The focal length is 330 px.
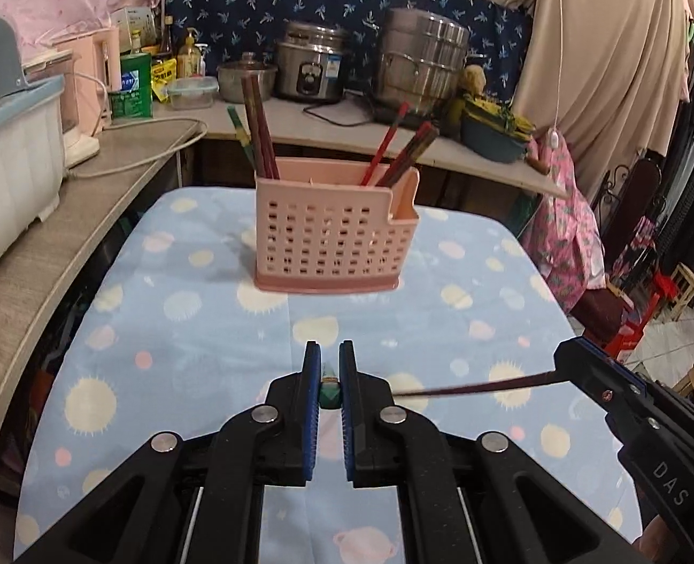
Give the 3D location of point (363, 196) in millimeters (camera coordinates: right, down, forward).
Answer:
(17, -85, 320)

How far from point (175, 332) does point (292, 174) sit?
0.219m

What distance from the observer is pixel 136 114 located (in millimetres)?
611

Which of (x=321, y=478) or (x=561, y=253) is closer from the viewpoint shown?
(x=321, y=478)

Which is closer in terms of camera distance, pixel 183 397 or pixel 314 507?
pixel 314 507

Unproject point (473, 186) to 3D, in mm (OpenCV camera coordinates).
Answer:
(388, -283, 917)

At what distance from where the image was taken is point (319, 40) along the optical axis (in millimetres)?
776

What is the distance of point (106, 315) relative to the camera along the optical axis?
0.306 metres

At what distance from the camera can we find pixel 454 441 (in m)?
0.077

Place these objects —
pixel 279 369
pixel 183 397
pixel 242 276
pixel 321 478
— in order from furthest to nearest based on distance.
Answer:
1. pixel 242 276
2. pixel 279 369
3. pixel 183 397
4. pixel 321 478

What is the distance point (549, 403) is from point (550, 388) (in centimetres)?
2.3

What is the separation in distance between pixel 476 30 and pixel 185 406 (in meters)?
1.442

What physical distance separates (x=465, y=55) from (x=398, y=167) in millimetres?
777

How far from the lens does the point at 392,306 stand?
40.5 cm

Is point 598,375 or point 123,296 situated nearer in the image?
point 598,375

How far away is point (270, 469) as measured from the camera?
0.222 feet

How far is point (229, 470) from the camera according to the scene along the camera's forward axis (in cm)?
6.0

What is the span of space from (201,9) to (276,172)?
1149 millimetres

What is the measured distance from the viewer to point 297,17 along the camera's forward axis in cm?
90.0

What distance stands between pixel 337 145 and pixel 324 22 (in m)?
0.667

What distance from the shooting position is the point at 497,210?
99.3cm

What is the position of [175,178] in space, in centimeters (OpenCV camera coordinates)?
(-41.0, -24.6, 68.5)

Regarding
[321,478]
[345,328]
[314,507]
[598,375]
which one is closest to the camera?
[598,375]
